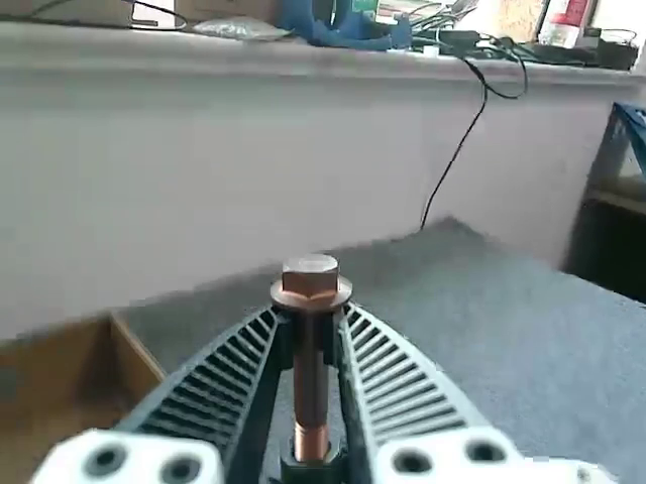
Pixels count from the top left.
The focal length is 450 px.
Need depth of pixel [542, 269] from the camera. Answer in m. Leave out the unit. 0.631
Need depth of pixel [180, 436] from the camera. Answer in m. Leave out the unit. 0.082
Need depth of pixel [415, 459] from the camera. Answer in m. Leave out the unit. 0.073
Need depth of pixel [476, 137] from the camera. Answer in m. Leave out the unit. 0.720
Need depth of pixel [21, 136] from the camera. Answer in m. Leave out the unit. 0.352
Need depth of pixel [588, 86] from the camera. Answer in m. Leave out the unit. 0.874
